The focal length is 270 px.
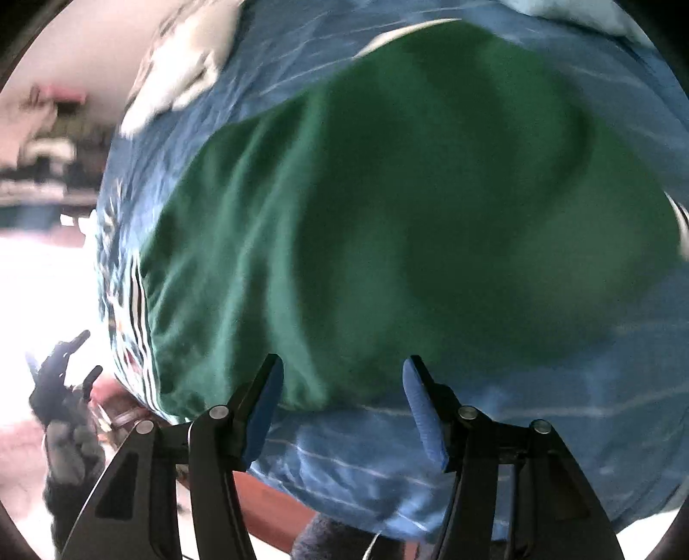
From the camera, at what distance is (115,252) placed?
1.557 feet

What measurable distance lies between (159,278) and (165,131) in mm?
328

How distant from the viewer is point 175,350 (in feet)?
1.029

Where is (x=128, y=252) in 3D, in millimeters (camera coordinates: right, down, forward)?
(-460, -75, 429)

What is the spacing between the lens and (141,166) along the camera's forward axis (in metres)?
0.421

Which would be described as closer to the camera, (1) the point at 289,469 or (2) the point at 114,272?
(1) the point at 289,469

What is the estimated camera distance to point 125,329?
0.444 m

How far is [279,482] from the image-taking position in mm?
285

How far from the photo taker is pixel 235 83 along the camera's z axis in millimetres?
307

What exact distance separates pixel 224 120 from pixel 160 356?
36.6 cm

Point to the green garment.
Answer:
[408, 215]

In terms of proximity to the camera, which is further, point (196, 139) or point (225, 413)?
point (196, 139)

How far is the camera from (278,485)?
0.285 m

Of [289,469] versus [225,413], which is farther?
[289,469]

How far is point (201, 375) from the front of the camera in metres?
0.296

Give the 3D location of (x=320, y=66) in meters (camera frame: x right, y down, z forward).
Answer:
(-0.028, -0.275, 0.246)

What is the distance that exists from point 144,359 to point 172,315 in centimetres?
19.8

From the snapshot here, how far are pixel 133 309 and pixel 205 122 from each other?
381 millimetres
